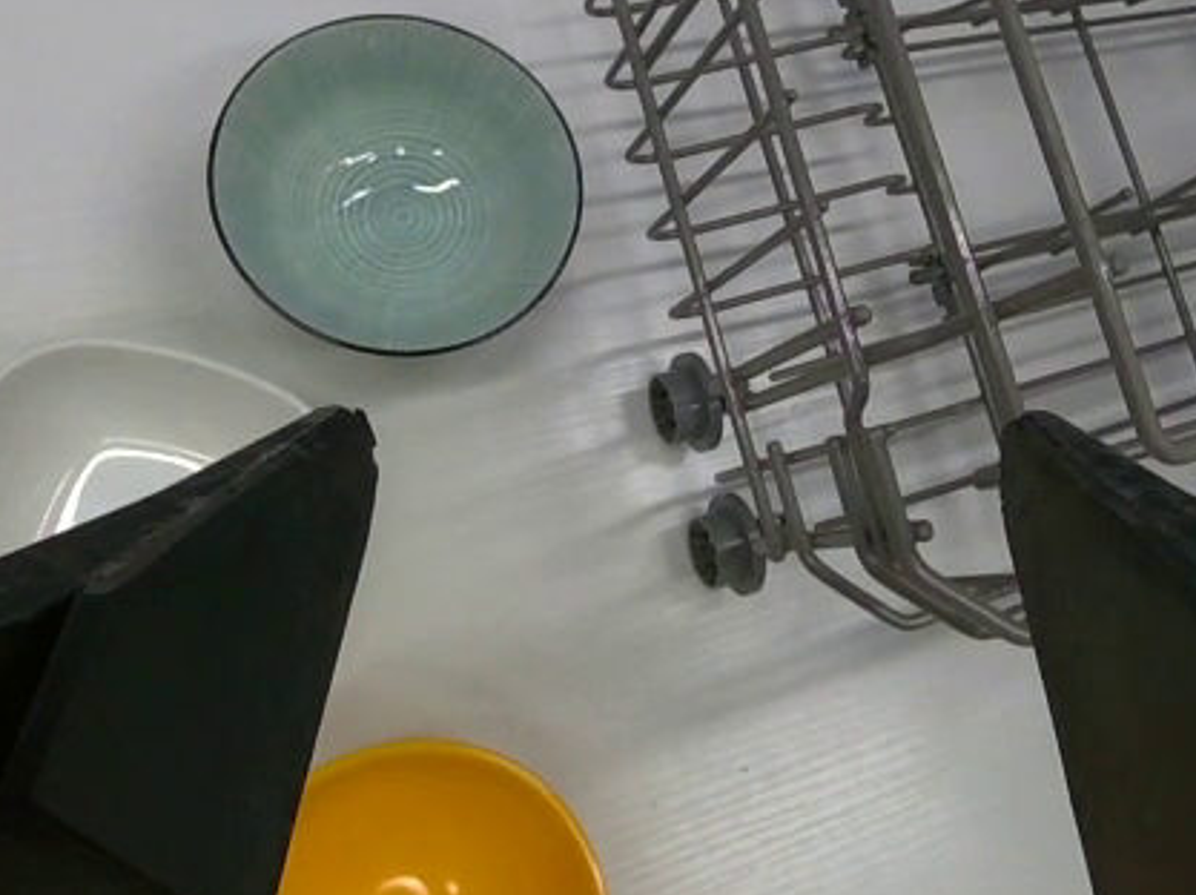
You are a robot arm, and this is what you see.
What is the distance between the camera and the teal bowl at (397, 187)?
0.377m
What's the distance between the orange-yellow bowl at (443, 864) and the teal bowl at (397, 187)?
0.212m
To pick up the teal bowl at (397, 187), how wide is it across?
0.112m
